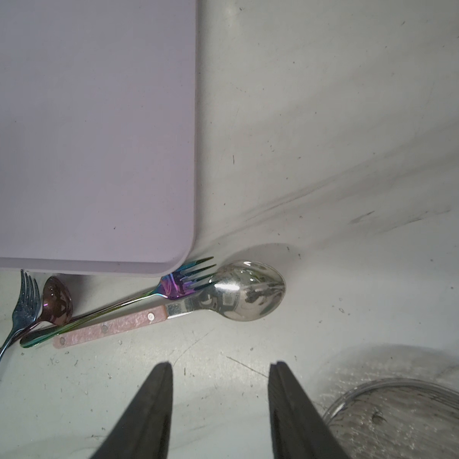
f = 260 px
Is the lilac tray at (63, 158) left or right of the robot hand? left
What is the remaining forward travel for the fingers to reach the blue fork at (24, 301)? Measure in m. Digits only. 0.121
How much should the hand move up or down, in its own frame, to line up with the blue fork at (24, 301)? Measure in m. down by 0.074
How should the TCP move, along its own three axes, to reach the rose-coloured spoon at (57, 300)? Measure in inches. left by 5.7 / down by 2.5 / forward by 4.4
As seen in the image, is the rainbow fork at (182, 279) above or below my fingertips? above
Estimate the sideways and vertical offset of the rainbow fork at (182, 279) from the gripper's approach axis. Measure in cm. left by 3.4 / down by 3.7
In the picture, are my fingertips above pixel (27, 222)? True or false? false
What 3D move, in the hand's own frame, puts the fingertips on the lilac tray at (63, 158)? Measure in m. left by 0.149 / up by 0.037 / forward by 0.174
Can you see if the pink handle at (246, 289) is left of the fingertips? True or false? false
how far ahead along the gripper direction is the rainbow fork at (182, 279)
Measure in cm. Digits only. 10.5
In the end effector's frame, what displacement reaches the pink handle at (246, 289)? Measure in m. right by 0.014 / down by 0.025 / forward by 0.078
